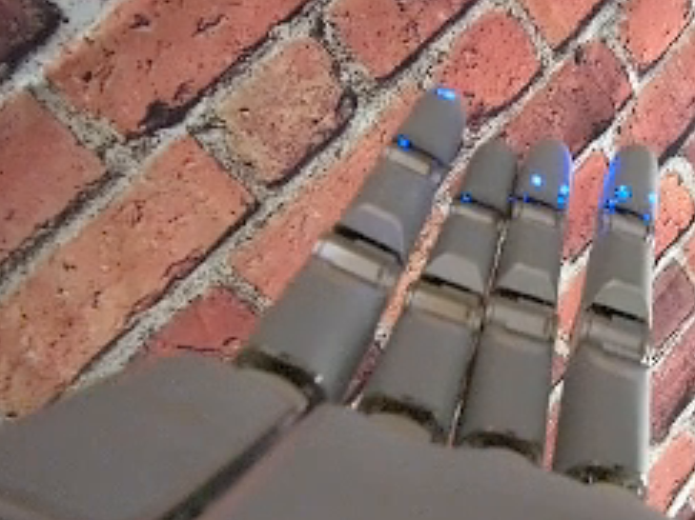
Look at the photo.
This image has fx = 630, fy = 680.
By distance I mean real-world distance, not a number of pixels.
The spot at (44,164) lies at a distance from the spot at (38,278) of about 62 mm.
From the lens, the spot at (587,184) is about 524 mm away.
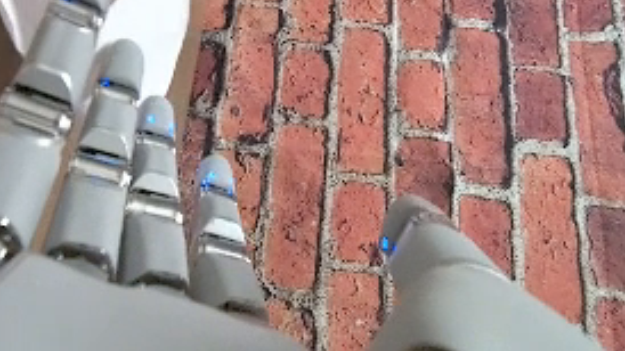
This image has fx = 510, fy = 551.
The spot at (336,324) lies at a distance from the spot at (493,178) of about 232 mm.
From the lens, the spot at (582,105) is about 642 mm away.
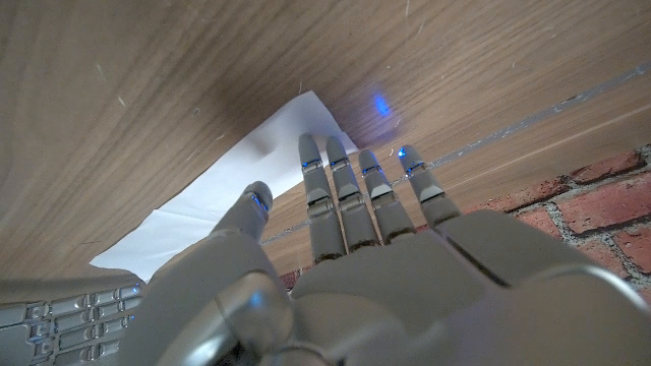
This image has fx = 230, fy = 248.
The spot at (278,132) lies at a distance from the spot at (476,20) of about 131 mm.
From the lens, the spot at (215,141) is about 158 mm away.
